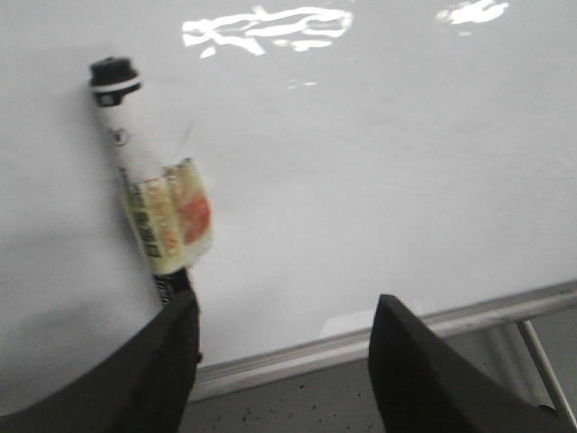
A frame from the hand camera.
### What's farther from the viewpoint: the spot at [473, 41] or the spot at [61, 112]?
Farther: the spot at [473, 41]

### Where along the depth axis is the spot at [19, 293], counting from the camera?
It's 7 inches away.

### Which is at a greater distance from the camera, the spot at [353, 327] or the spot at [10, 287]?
The more distant is the spot at [353, 327].

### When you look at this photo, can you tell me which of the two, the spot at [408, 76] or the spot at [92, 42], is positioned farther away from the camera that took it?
The spot at [408, 76] is more distant.

